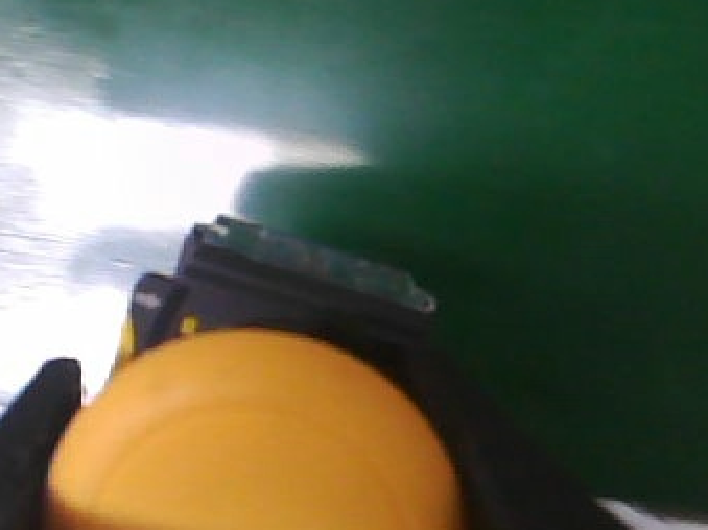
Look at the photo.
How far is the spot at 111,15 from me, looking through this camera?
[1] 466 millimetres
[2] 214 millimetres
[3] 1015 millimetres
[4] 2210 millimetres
[2]
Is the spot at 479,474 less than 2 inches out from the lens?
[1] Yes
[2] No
[2]
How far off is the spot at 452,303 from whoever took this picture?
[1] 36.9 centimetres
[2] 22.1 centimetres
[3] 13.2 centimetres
[2]
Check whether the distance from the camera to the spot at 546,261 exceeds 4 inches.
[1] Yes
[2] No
[1]
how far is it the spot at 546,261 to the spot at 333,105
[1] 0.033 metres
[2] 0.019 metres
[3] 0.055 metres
[3]
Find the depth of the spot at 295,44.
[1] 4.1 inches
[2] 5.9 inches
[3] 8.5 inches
[3]
